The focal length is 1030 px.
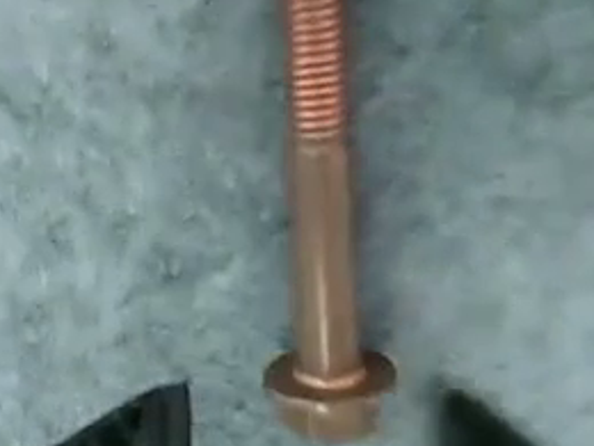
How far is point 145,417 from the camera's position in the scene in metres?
0.122

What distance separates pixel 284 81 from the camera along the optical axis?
0.499 ft

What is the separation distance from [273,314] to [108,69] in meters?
0.047

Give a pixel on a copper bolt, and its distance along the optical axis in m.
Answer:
[318, 184], 0.149 m

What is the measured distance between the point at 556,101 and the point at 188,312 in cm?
6.5

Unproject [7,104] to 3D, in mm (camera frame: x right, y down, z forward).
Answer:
(-43, -17, 150)

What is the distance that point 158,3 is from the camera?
147 mm

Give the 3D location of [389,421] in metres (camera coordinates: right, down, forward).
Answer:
(0.016, 0.034, 0.175)

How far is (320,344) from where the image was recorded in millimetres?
155

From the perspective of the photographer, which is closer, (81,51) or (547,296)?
(81,51)

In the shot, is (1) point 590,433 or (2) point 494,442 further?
(1) point 590,433

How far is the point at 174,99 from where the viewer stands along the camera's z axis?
0.498 feet

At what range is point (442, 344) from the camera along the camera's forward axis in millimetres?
170

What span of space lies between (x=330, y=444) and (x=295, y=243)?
4.2 centimetres

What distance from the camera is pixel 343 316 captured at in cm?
15.4

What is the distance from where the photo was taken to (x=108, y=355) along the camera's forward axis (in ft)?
0.548

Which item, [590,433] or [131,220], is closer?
[131,220]
